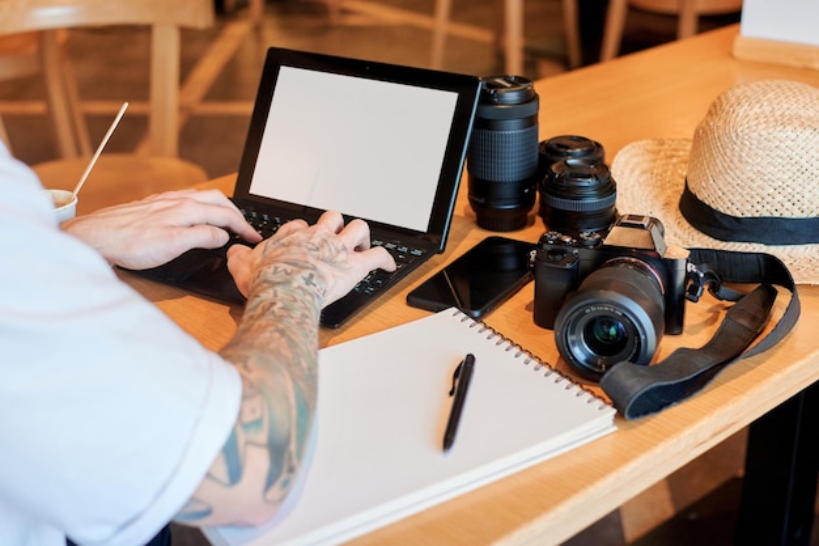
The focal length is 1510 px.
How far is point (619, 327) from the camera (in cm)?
131.0
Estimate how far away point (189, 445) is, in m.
1.107
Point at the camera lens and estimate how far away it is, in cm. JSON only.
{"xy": [504, 153], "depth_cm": 154.0}
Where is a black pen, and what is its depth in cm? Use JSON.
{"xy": [459, 398], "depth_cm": 125.9}
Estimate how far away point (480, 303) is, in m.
1.424
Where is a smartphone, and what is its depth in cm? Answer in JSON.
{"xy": [478, 278], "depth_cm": 147.4}
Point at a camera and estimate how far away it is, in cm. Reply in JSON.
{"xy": [610, 292], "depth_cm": 127.6}
